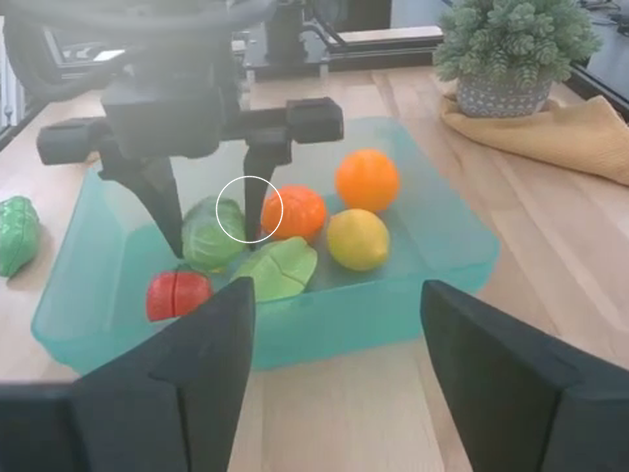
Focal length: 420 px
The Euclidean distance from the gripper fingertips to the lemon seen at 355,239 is 18.7 cm.
